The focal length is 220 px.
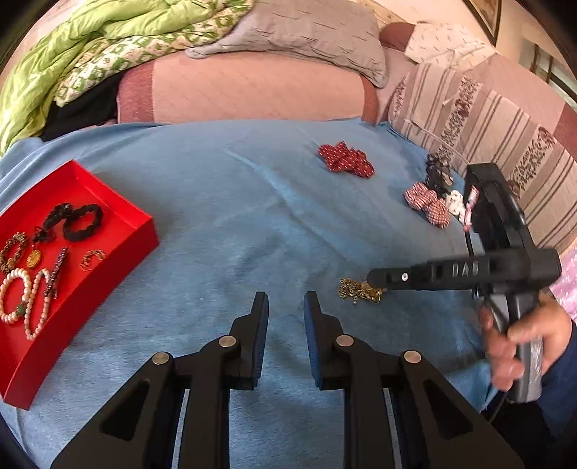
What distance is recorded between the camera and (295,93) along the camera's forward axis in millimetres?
507

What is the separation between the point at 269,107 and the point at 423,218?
1.489 feet

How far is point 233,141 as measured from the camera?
36.1cm

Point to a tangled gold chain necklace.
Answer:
[355, 290]

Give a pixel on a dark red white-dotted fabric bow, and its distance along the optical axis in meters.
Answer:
[346, 160], 0.331 meters

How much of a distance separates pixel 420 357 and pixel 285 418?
0.334 ft

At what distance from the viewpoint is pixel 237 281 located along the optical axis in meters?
0.182

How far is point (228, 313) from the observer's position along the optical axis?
16.0cm

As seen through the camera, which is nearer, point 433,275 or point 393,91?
point 433,275

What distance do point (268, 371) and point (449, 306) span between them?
0.211 m

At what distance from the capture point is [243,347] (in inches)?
3.05

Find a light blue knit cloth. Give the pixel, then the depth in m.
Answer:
(224, 201), 0.247 m

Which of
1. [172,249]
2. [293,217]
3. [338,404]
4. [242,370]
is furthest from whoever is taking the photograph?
[293,217]

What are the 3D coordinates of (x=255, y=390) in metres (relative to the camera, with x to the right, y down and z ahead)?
(-0.021, 0.099, 0.123)

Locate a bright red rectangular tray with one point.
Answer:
(108, 201)

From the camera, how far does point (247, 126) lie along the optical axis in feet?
1.420

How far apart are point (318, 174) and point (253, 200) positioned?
0.420ft

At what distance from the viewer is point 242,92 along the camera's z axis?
1.473ft

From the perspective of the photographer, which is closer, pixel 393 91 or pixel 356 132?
pixel 356 132

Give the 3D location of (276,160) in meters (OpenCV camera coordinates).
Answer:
(-0.016, -0.129, 0.337)

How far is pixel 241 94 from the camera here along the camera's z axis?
1.479 ft

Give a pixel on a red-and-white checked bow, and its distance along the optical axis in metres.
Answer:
(428, 203), 0.309 metres
